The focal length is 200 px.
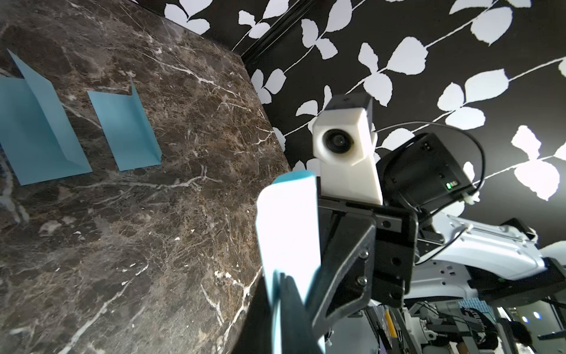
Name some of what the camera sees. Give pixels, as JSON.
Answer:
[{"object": "paper", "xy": [288, 232]}]

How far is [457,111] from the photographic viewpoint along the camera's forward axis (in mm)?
577

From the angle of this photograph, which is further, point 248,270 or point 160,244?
point 248,270

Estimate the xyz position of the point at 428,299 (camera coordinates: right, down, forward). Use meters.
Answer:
(0.272, 0.217, 0.357)

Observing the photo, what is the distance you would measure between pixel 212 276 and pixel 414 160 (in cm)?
32.8

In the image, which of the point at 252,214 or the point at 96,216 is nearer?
the point at 96,216

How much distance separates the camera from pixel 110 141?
0.922ft

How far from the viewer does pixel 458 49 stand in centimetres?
54.9

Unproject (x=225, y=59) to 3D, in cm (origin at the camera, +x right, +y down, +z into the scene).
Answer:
(-17.3, -34.3, 65.0)

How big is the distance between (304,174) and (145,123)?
1.106ft

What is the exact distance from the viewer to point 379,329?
84.3cm

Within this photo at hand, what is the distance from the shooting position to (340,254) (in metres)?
0.115

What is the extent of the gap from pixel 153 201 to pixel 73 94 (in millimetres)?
167

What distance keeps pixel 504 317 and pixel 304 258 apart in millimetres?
419

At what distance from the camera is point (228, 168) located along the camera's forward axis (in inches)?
18.32

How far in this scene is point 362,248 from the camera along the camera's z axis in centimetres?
12.2

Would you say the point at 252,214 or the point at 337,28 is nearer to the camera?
the point at 252,214

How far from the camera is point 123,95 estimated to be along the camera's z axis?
0.322 meters
